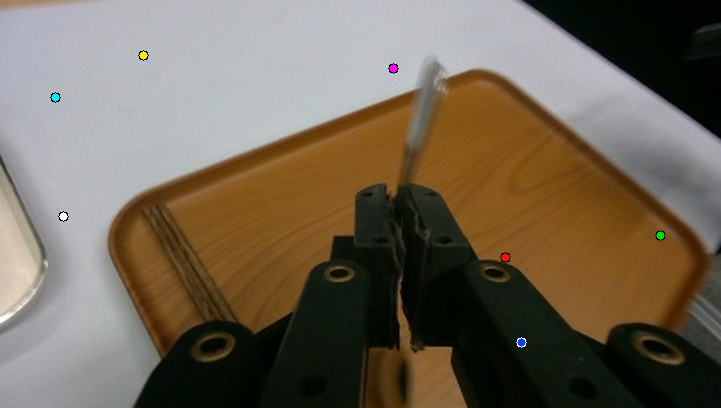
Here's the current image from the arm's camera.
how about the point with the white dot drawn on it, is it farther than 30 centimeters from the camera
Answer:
no
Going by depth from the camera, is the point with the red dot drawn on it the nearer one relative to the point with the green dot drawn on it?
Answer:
yes
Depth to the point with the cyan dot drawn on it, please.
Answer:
about 25.2 centimeters
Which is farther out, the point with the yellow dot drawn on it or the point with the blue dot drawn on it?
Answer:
the point with the yellow dot drawn on it
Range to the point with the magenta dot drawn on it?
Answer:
about 36.5 centimeters
